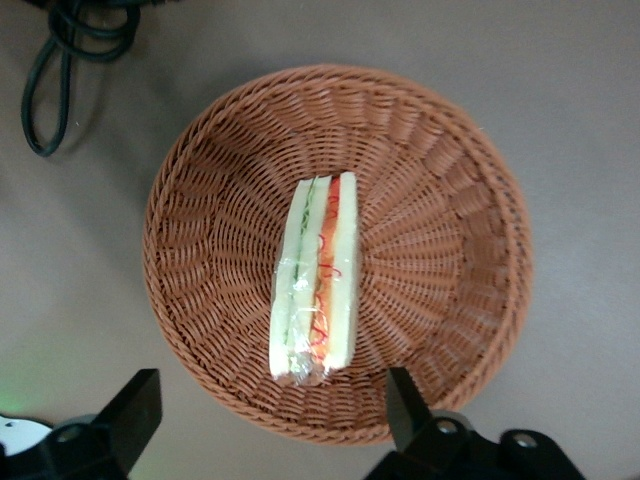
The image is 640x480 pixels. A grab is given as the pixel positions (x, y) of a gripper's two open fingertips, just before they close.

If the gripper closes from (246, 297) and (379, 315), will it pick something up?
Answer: Yes

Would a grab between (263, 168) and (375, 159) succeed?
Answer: No

